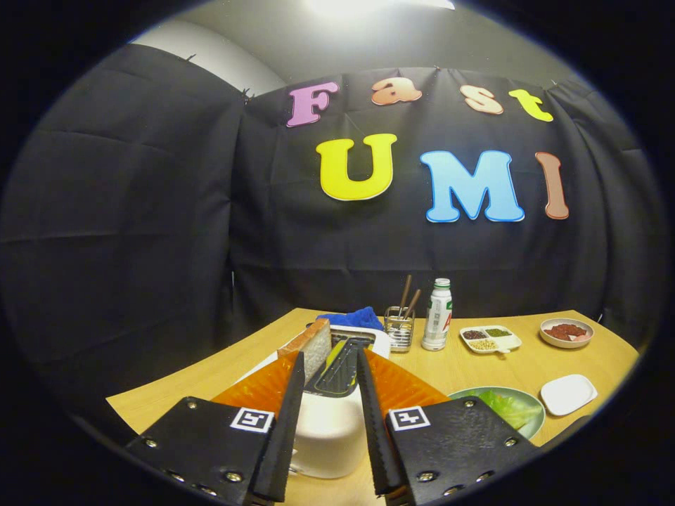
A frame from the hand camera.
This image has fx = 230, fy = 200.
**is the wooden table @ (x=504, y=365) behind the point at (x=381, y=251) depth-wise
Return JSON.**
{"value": false}

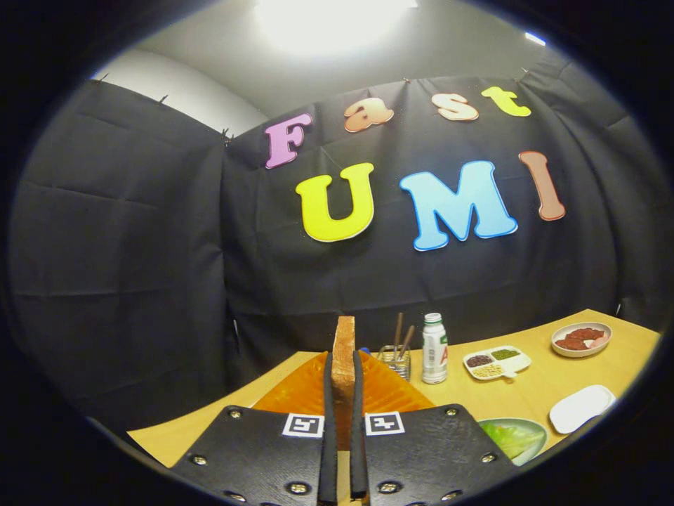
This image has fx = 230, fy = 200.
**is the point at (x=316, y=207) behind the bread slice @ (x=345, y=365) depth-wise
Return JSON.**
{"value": true}

